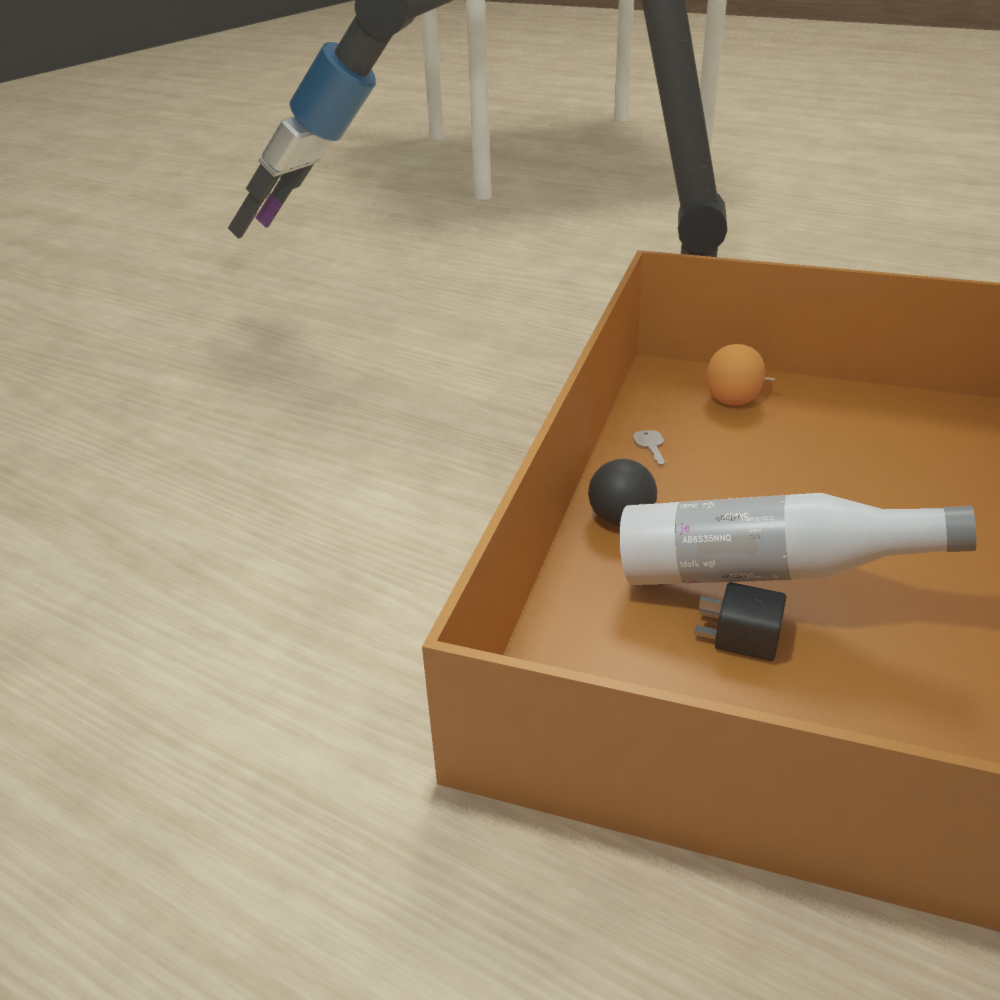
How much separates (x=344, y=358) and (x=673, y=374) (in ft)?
1.205

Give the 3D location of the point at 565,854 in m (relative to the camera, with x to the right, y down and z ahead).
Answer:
(0.038, 0.204, 0.526)

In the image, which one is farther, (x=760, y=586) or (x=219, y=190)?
(x=219, y=190)

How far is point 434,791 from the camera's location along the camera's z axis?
563 mm

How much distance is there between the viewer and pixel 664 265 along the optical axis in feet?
3.110

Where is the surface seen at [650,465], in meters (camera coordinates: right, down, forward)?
(0.138, -0.032, 0.839)

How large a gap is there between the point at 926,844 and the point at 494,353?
70.2cm

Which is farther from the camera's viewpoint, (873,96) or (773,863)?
(873,96)

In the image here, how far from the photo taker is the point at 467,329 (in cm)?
108.7

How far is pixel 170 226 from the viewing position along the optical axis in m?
1.408

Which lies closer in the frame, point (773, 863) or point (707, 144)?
point (773, 863)

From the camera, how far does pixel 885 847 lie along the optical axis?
473mm

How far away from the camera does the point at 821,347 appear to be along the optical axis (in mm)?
946

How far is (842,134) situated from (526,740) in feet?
5.207

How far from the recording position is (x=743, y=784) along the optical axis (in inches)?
18.87

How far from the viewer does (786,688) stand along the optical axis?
61.8 cm

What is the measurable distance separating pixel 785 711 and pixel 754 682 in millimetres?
30

